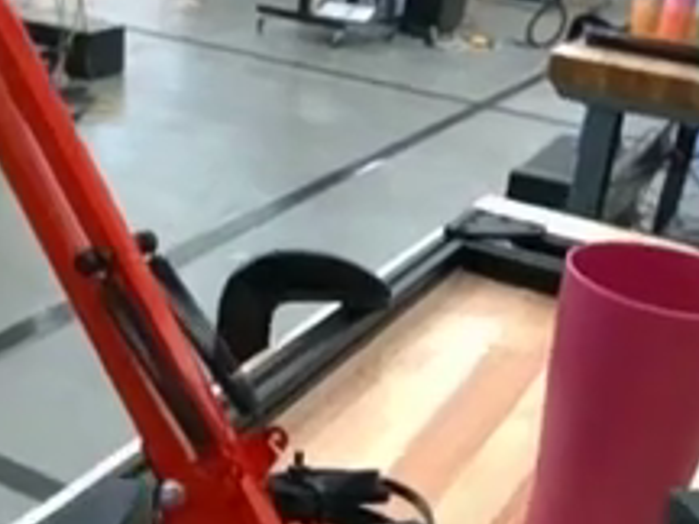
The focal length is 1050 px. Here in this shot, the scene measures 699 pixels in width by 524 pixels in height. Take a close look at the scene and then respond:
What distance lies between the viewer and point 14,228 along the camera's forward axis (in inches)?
117.88

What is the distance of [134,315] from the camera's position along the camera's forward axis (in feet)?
1.04

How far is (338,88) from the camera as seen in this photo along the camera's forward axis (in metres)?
4.85

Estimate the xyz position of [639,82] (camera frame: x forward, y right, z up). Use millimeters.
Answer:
(1634, 436, 267)

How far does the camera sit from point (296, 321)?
0.62 metres

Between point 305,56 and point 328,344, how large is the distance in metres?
4.83

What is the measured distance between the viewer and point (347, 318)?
0.61 m

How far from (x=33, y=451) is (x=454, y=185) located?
2.16 meters

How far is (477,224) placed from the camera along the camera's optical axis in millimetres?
773

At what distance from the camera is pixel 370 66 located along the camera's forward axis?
5263 mm

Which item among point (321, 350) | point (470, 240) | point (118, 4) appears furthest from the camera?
point (118, 4)

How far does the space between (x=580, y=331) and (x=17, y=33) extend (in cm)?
22.5

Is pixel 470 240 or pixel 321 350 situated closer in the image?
pixel 321 350

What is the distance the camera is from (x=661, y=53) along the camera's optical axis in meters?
1.73

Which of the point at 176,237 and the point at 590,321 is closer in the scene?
the point at 590,321

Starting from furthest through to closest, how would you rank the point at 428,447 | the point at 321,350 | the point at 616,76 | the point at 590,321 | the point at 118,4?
the point at 118,4
the point at 616,76
the point at 321,350
the point at 428,447
the point at 590,321

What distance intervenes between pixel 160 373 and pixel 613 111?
4.832ft

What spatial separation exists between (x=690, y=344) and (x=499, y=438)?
0.567ft

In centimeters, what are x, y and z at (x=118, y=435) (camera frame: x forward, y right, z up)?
(205.3, -46.1, -34.5)

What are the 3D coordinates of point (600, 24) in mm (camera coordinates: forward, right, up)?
(1833, 421, 396)

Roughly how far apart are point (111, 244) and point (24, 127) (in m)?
0.04

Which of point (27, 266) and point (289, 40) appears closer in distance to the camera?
point (27, 266)

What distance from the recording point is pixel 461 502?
1.562 feet
